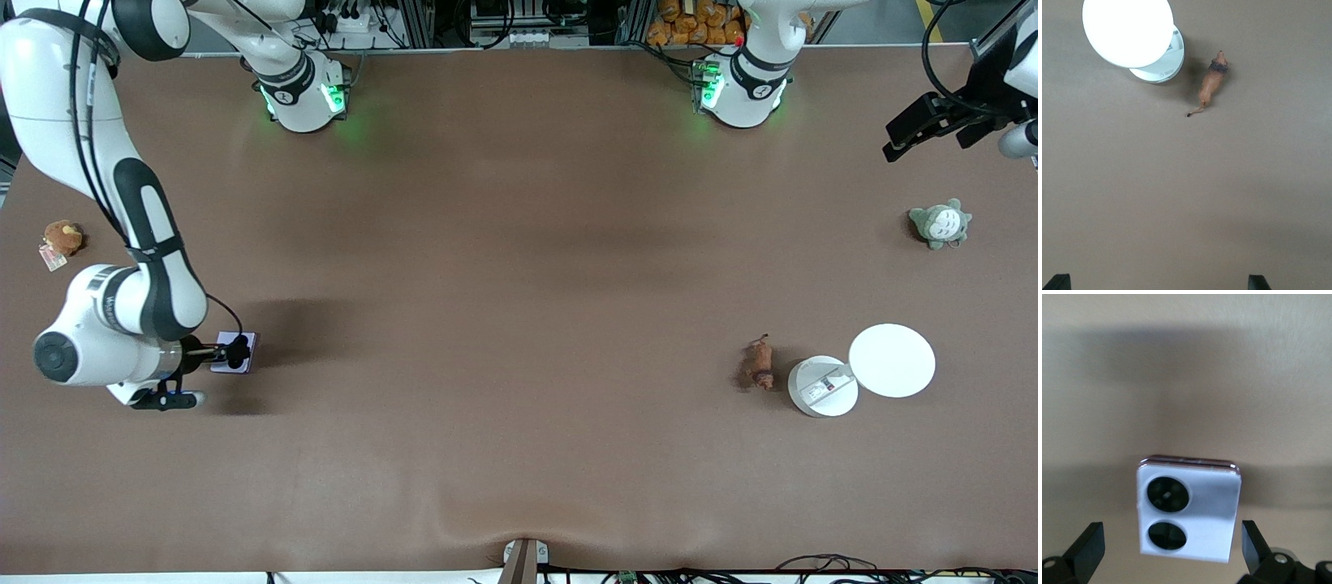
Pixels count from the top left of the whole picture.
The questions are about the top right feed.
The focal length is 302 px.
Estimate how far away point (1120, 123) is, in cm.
63.1
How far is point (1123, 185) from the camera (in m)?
0.656
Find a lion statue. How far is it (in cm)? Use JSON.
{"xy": [1210, 82], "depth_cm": 55.3}
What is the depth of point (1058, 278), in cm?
14.4
